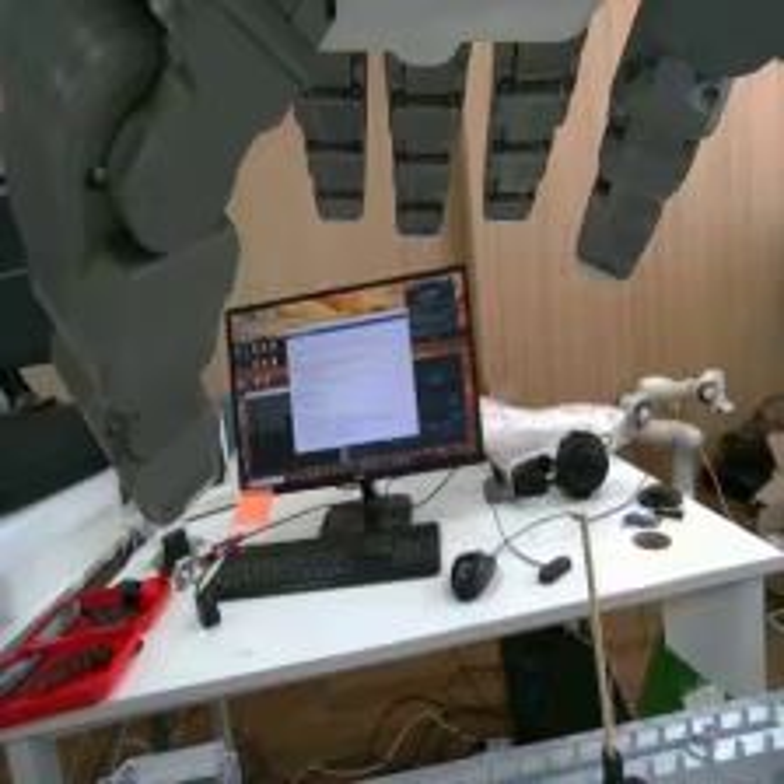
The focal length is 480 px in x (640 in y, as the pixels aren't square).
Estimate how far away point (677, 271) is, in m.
2.618
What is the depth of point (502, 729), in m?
1.518
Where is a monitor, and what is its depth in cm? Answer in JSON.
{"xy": [372, 383], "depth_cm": 103.1}
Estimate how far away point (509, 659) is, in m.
1.089
